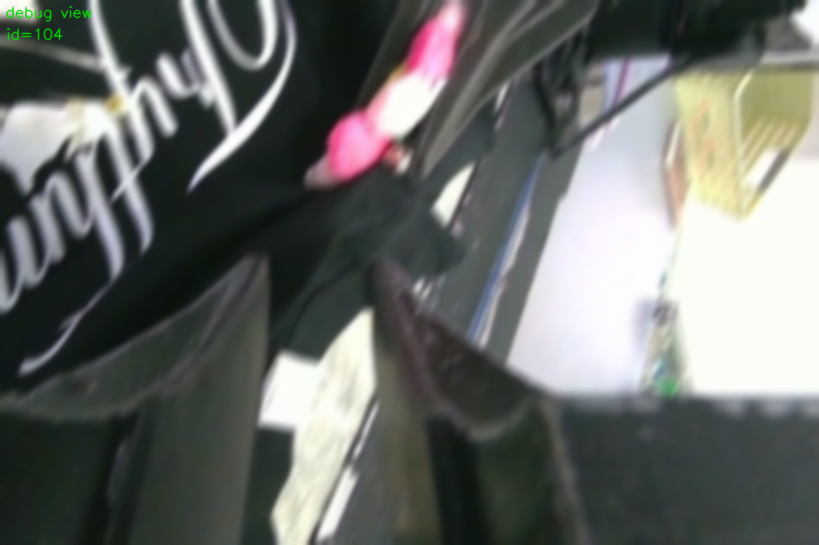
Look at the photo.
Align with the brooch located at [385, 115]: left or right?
Right.
